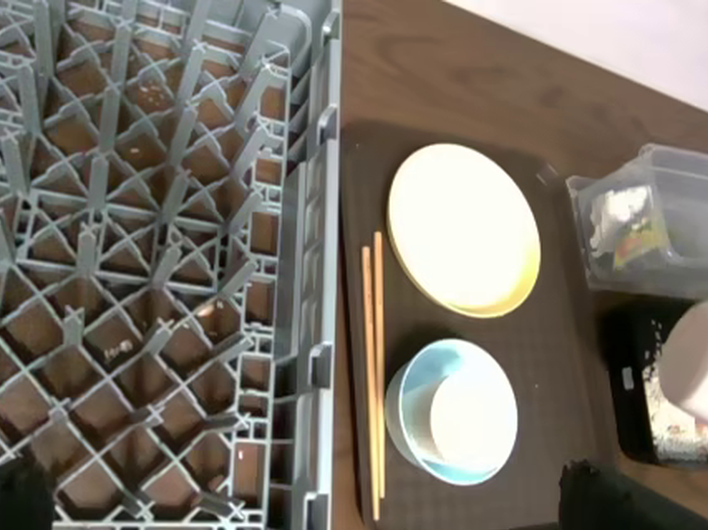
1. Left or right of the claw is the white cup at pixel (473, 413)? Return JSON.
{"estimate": "right"}
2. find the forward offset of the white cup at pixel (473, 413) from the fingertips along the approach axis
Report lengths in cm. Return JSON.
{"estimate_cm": 25.7}
